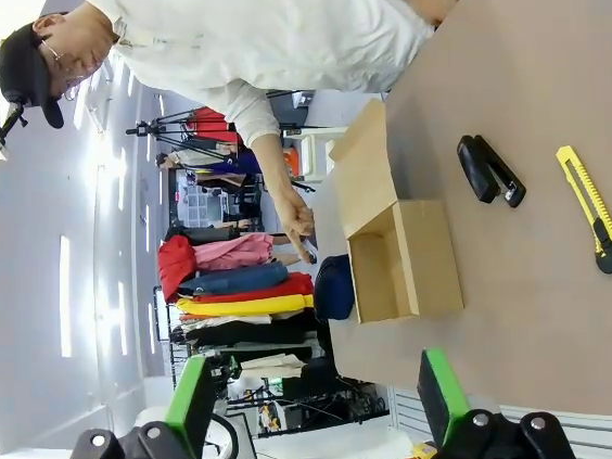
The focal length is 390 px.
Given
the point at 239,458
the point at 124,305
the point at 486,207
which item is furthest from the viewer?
the point at 124,305

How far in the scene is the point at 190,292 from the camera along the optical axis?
6.994 ft

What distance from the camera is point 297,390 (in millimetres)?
2849

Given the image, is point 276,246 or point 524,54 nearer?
point 524,54

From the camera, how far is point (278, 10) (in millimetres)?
600

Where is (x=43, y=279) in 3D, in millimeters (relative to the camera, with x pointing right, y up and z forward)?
(-2113, -376, 2650)

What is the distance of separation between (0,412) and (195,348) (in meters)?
1.312

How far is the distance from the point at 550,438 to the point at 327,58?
70.8cm

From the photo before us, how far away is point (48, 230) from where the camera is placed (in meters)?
2.813

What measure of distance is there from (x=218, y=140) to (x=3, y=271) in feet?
9.463

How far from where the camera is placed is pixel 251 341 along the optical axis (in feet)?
6.910

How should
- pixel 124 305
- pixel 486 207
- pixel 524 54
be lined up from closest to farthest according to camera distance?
pixel 524 54, pixel 486 207, pixel 124 305

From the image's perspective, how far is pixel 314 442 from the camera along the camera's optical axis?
129.2 cm

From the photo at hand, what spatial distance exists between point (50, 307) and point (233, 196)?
14.140 feet

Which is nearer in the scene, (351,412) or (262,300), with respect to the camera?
(262,300)

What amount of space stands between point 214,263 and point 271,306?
453 mm

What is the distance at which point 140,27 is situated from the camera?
0.575 metres

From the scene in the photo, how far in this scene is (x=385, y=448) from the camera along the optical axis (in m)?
0.950

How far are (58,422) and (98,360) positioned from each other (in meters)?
1.448

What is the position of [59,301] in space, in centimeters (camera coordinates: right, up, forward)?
(-215.5, -59.9, 290.9)

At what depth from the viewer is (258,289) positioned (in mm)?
2182

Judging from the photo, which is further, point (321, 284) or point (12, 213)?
point (12, 213)

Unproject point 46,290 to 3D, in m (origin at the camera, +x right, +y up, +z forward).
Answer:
(-2.101, -0.465, 2.655)
